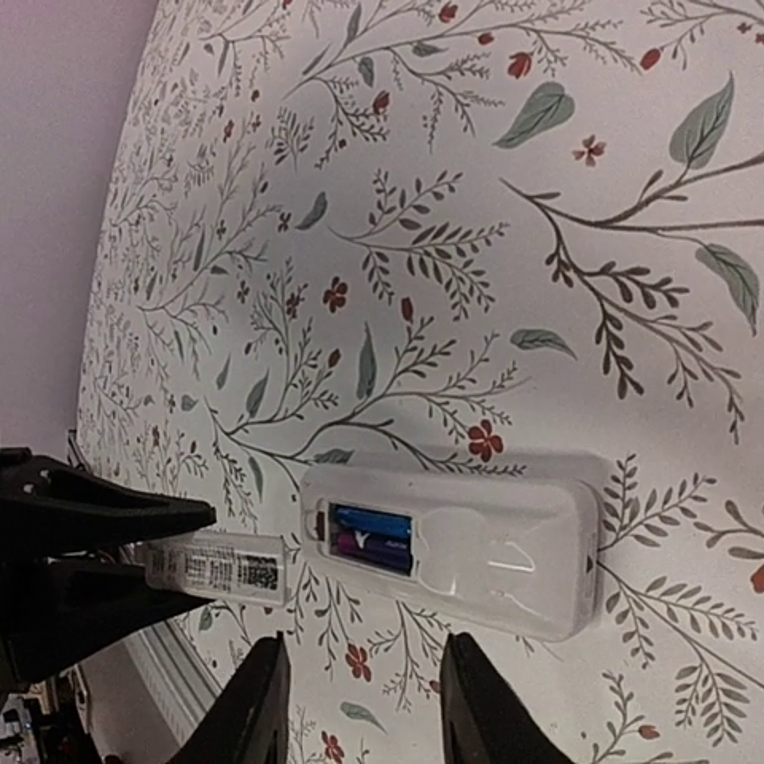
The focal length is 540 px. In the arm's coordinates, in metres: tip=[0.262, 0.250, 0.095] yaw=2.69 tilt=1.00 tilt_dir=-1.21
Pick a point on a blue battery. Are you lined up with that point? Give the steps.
Blue battery: pixel (355, 518)
Where the gripper would land if lowered straight down: (544, 595)
Gap right in the image ~ -0.080 m
Gap up in the image ~ 0.020 m
Image right, in the arm's axes = (cos(yaw), sin(yaw)) = (cos(2.69), sin(2.69)) = (-0.900, 0.436)
Image up, in the arm's axes = (-sin(yaw), cos(yaw)) = (-0.436, -0.900)
Move = gap right * image right + gap up * image up = -0.080 * (-0.900, 0.436) + 0.020 * (-0.436, -0.900) = (0.063, -0.053) m
New position = tip + move = (0.262, 0.250) + (0.063, -0.053) = (0.325, 0.197) m
Length of the move = sqrt(0.063**2 + (-0.053)**2) = 0.082 m
Lined up (within 0.02 m)? 0.082 >= 0.02, so no
